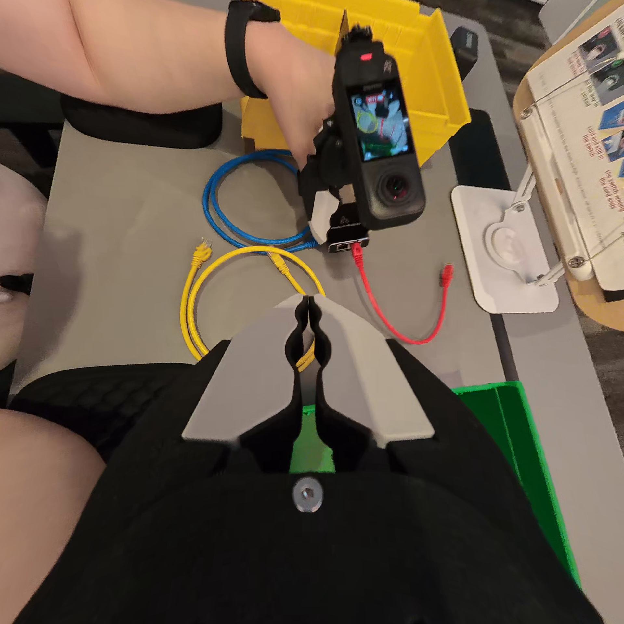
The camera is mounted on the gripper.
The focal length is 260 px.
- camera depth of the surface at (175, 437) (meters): 0.06
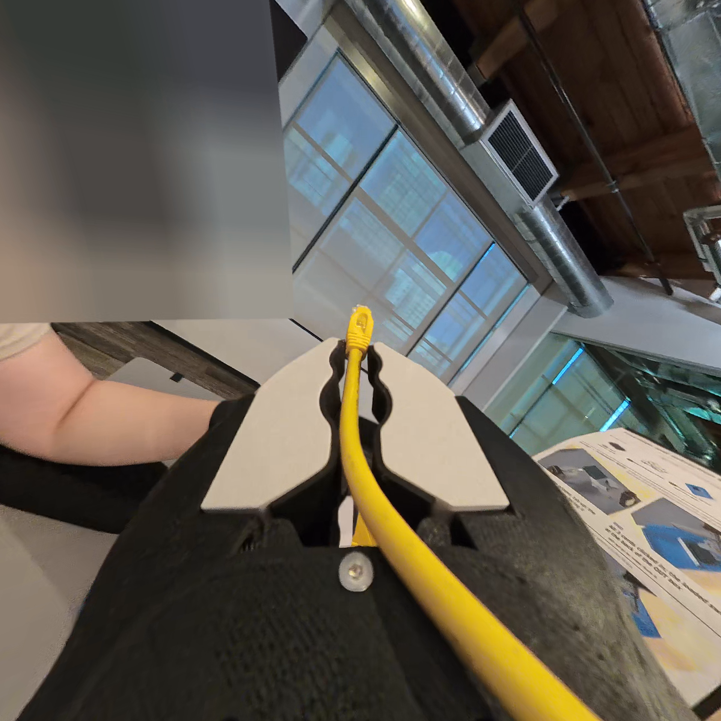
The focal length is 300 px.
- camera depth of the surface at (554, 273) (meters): 2.94
